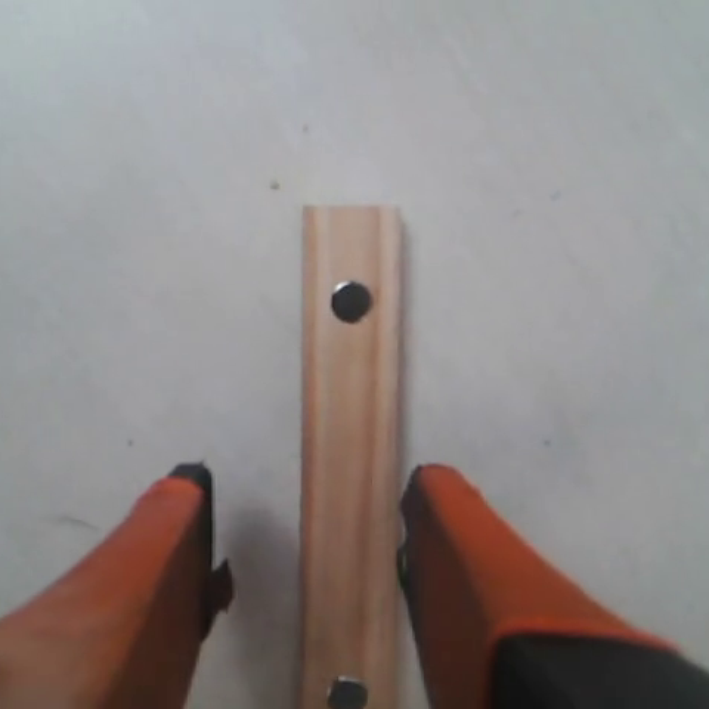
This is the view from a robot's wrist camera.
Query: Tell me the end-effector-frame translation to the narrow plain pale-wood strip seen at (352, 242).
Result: Right 0.006 m, up 0.042 m and forward 0.018 m.
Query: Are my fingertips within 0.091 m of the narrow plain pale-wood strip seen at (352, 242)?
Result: Yes.
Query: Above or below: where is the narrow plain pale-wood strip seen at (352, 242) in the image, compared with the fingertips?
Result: Above.
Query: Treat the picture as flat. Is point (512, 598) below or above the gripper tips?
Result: Below.
